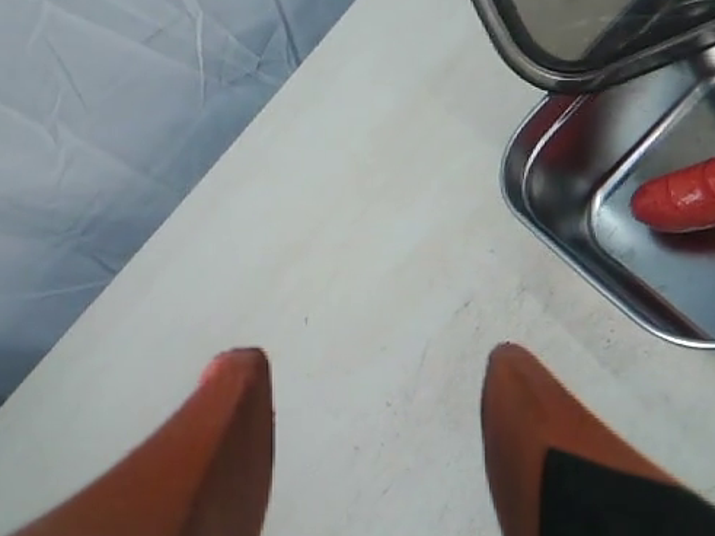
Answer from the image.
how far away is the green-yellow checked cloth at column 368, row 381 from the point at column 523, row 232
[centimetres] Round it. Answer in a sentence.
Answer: I can't tell, because I don't see any green-yellow checked cloth.
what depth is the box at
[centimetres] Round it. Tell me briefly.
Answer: About 35 centimetres from the camera.
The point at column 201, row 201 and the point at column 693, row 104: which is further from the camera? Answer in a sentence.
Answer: My answer is the point at column 201, row 201.
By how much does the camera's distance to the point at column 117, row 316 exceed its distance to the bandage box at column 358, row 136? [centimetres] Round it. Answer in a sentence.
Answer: I don't see a bandage box.
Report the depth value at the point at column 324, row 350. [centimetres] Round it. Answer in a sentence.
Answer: That's 44 centimetres.
